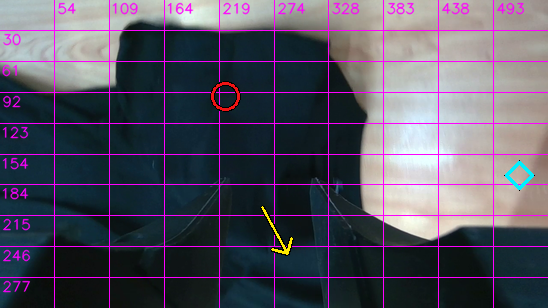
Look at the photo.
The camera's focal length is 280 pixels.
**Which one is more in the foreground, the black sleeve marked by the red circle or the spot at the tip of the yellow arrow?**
the black sleeve marked by the red circle

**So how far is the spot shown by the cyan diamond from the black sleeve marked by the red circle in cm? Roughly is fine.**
20 cm

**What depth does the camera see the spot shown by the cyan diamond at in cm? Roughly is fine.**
18 cm

